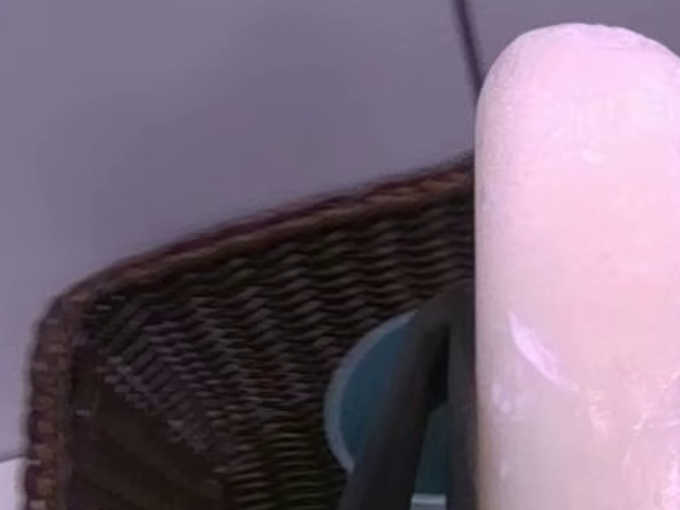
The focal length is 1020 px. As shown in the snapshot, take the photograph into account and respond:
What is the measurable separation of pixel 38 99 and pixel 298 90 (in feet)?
0.28

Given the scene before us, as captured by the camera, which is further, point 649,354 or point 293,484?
point 293,484

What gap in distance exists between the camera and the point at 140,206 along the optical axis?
39.5 cm

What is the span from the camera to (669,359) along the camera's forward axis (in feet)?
0.47

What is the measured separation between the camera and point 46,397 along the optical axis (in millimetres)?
367

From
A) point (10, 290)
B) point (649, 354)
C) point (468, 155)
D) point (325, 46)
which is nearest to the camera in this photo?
point (649, 354)

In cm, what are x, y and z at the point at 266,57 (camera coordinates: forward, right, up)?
(35.2, -2.2, 6.4)

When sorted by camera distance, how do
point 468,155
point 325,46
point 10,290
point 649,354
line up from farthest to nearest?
point 10,290 > point 468,155 > point 325,46 > point 649,354

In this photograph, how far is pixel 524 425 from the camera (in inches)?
5.67

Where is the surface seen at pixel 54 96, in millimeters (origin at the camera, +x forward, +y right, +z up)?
(358, -90, 50)

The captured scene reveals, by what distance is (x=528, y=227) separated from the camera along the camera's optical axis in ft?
0.52

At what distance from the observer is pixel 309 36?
1.144ft

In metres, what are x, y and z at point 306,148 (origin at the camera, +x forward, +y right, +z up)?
(0.382, -0.010, 0.038)

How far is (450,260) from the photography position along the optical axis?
1.312ft

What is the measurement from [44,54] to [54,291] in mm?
110

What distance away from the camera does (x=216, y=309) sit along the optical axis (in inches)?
15.99

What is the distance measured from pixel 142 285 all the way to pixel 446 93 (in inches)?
5.24

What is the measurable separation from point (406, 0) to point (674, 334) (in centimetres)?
21.9

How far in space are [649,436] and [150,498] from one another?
27.7 centimetres

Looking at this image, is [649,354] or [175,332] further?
[175,332]

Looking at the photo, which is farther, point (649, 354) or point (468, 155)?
point (468, 155)

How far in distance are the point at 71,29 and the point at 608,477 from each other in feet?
0.84

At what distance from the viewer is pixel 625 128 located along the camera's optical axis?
16.2 centimetres
